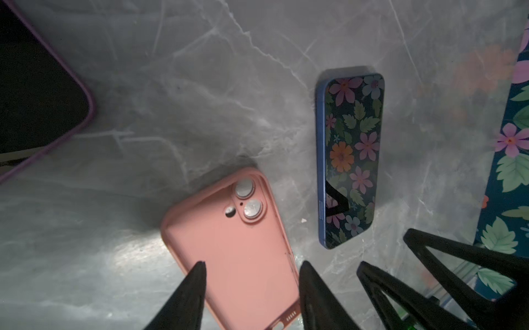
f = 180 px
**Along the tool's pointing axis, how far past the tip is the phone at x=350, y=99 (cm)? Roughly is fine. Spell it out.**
Nine centimetres.

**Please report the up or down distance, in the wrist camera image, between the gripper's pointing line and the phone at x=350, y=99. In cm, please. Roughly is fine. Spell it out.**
Up: seven centimetres.

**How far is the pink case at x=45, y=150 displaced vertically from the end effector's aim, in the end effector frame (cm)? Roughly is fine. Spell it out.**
Up: six centimetres.

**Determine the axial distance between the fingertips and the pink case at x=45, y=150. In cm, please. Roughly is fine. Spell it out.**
Two centimetres.

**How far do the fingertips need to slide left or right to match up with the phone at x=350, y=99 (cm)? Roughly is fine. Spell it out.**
Right: eight centimetres.

